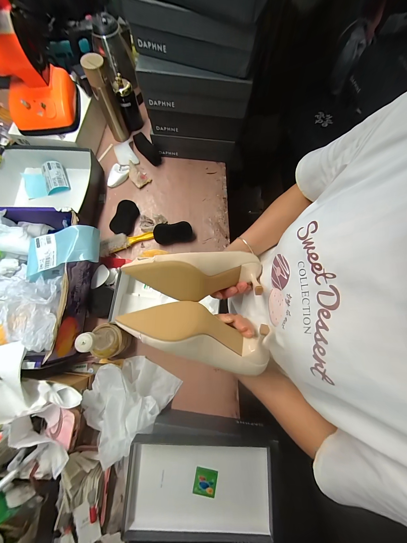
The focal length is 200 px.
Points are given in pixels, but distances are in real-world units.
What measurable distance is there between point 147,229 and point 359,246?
23.78 inches

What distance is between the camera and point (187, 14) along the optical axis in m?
0.409

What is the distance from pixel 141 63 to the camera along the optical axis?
493 millimetres

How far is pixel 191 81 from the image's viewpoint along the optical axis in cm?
50.4

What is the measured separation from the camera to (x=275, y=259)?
316 millimetres

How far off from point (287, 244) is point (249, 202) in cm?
120.9

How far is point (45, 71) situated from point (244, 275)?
830 millimetres

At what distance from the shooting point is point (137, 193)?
72.1cm

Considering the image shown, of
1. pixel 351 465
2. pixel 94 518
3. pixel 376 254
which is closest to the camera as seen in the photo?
pixel 376 254

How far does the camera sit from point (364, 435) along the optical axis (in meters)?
0.199

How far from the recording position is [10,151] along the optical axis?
25.72 inches

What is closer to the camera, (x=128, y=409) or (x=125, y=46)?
(x=128, y=409)

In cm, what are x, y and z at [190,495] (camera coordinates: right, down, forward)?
(-2.9, 49.0, 43.3)

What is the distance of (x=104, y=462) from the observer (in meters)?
0.447

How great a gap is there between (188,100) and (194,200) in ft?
0.908

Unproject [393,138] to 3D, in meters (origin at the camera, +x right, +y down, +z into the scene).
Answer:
(0.189, -0.133, 0.197)

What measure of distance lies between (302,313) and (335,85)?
46.81 inches

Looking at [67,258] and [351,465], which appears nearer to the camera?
[351,465]

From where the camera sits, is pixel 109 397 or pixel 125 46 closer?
pixel 109 397

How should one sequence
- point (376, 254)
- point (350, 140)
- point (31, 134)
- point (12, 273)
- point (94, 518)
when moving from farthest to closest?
point (31, 134) → point (12, 273) → point (94, 518) → point (350, 140) → point (376, 254)

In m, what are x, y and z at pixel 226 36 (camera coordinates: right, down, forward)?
(0.050, -0.507, 0.427)

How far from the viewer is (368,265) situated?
0.195 m

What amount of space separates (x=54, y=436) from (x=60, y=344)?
19.1 cm
